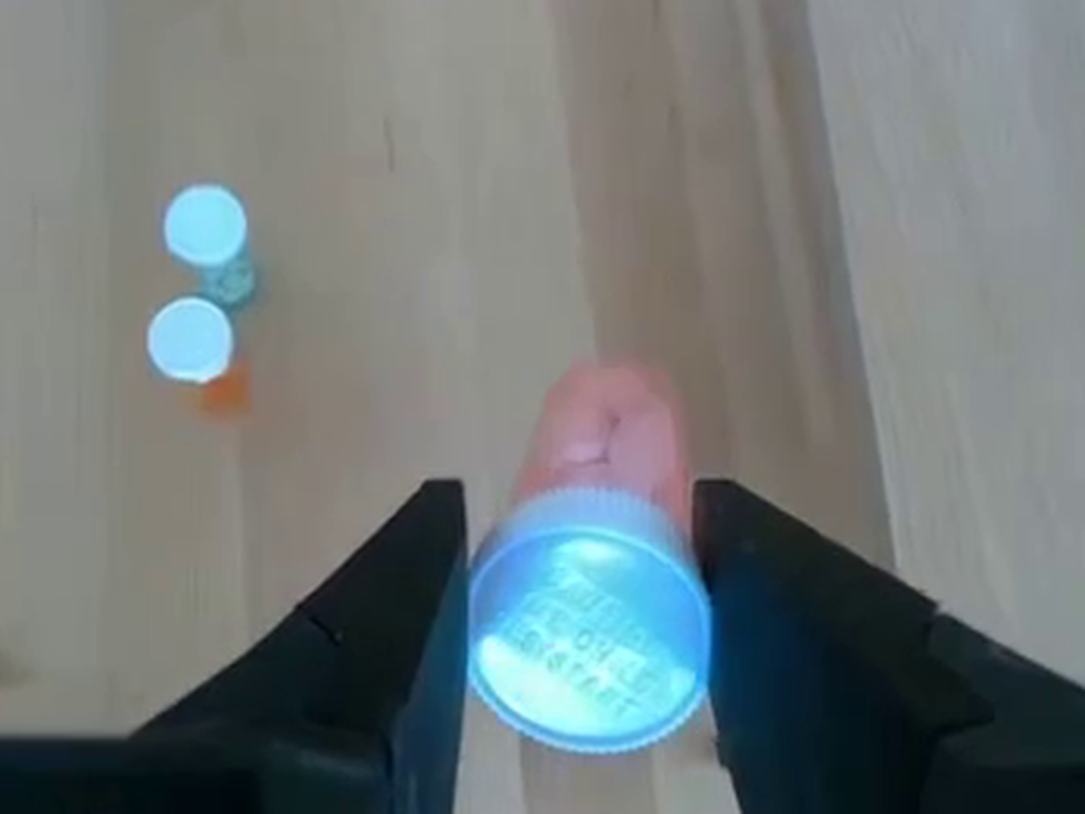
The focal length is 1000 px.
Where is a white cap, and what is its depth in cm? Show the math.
Position in the image: (191, 338)
Edge pixels: (191, 297), (191, 382)
Apparent span = 382 - 297 = 85 px
Real span ~ 2.8 cm
Distance = focal length * real span / apparent span = 1000 * 2.8 / 85 = 32.9 cm
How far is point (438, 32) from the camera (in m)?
0.431
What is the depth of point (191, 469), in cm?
37.4
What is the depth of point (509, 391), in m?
0.394
